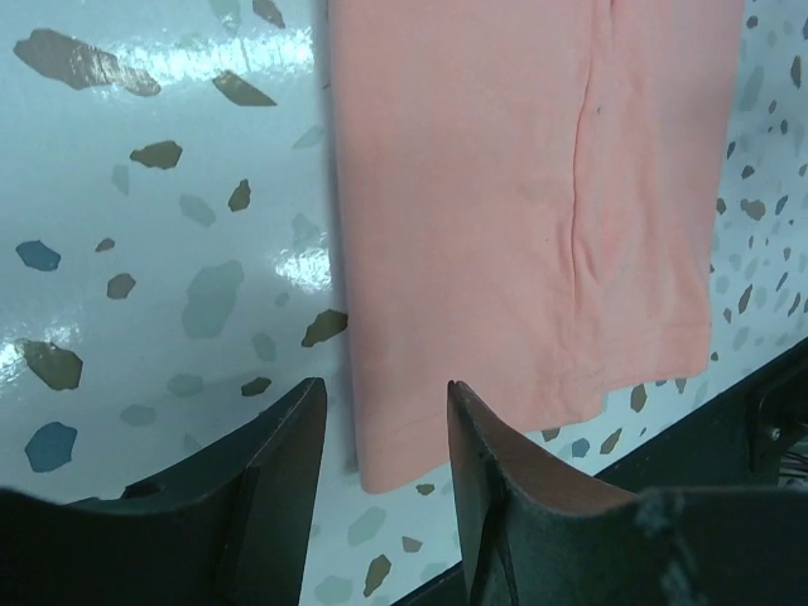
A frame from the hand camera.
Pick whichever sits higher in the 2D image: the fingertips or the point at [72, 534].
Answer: The fingertips
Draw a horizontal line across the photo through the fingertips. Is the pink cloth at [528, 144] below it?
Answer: No
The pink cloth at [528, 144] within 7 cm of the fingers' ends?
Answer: No
